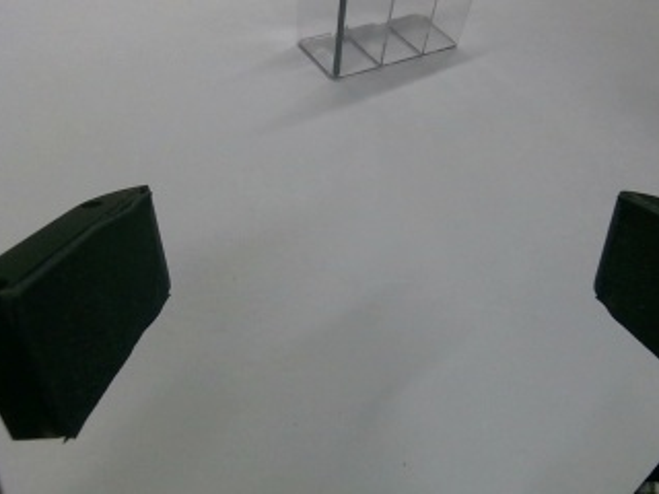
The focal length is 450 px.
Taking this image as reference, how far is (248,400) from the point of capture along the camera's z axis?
0.620ft

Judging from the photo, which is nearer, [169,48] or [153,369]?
[153,369]

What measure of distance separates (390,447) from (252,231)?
127 mm

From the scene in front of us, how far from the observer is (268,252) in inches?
9.21

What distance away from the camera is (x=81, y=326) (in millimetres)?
68

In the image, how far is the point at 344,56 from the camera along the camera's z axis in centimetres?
31.6

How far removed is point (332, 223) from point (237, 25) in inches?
8.51

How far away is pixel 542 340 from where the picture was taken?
21.4 cm

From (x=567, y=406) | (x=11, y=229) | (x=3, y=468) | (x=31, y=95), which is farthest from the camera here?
(x=31, y=95)

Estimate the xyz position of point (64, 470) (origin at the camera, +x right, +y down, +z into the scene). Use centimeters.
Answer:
(-9.8, 8.3, 17.1)

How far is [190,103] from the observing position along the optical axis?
30.0cm

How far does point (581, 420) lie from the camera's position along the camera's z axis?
192 millimetres

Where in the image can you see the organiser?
[384, 36]

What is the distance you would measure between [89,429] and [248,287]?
0.281ft

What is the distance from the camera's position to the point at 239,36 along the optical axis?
0.355m

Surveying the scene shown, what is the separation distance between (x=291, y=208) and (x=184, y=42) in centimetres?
18.4

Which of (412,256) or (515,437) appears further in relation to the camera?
(412,256)

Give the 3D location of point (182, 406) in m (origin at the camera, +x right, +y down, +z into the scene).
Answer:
(-0.060, 0.065, 0.186)
